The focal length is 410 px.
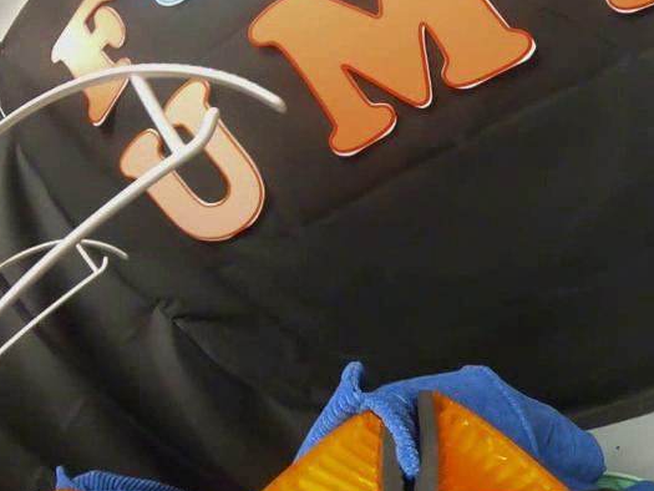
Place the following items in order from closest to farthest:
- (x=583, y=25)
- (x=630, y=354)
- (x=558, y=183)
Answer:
(x=583, y=25), (x=558, y=183), (x=630, y=354)

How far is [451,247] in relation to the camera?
67.2 centimetres

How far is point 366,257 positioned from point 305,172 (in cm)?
20.8

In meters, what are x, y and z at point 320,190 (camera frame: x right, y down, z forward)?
(-0.012, -0.108, 0.682)

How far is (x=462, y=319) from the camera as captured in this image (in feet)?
2.48

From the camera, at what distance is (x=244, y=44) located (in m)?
0.58

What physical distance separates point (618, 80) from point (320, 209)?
22.06 inches

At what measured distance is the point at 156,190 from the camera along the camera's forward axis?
0.77 m

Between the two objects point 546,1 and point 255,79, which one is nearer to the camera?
point 546,1

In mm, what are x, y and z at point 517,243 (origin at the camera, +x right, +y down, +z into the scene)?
(327, -1, 632)

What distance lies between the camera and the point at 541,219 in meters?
0.60

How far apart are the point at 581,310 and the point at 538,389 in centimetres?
30.3

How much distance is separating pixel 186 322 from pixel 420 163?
2.164 feet

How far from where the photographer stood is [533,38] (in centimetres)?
44.8

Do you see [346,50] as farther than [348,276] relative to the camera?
No

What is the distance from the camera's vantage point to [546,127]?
1.683 feet

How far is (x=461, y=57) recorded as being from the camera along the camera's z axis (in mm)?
496
